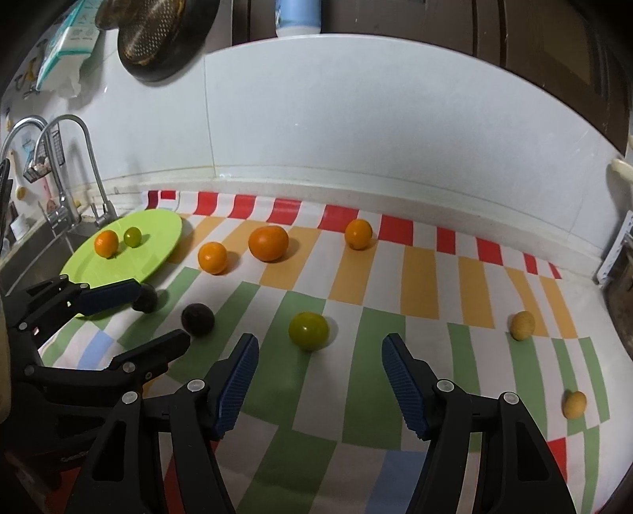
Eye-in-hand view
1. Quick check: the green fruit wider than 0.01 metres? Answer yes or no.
yes
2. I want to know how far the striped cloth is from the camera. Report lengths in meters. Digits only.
0.230
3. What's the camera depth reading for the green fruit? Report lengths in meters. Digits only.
0.167
